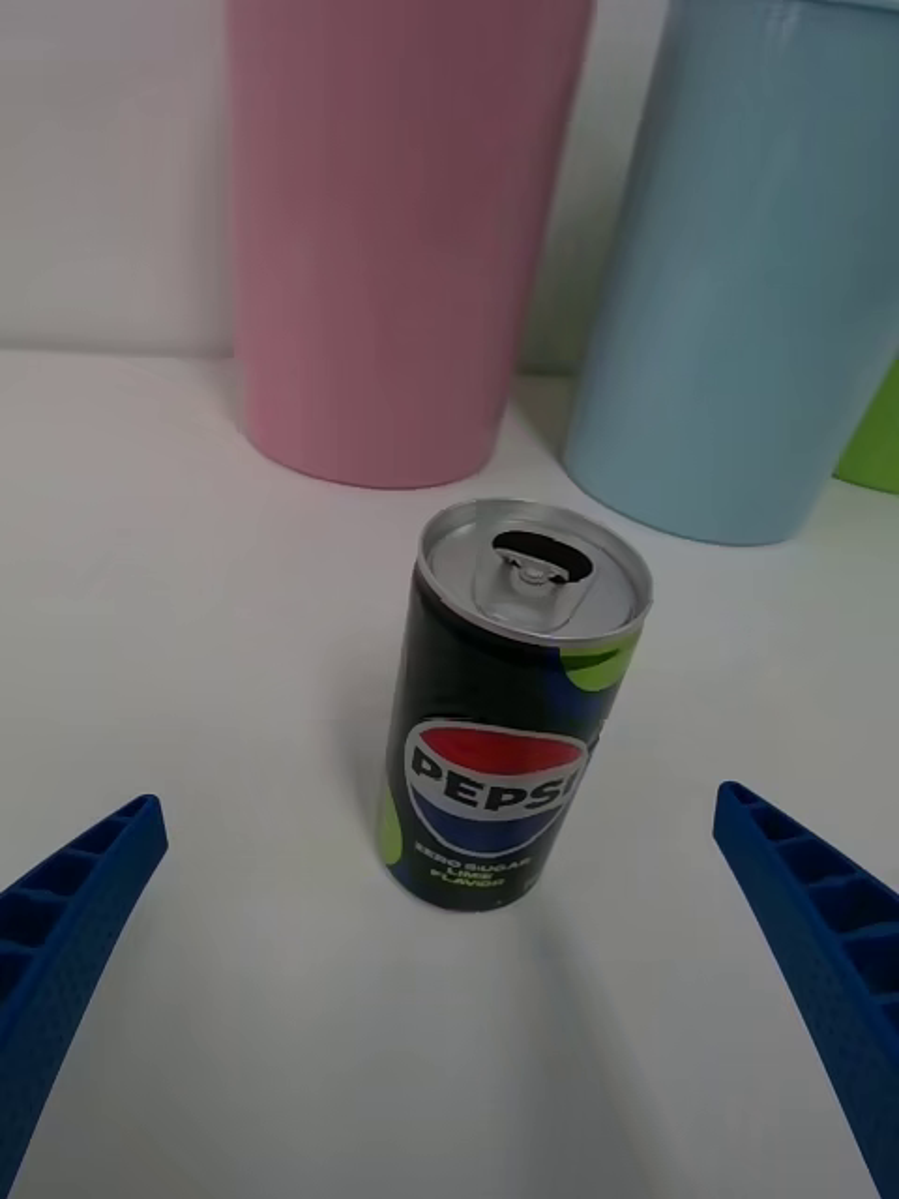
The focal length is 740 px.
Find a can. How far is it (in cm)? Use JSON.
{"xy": [523, 716], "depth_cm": 15.3}
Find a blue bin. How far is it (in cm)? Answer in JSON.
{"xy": [746, 281], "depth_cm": 31.4}
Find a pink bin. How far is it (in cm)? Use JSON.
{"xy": [397, 225], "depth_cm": 30.6}
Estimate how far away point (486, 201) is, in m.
0.31
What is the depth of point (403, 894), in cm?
20.4
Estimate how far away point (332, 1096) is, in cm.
16.1
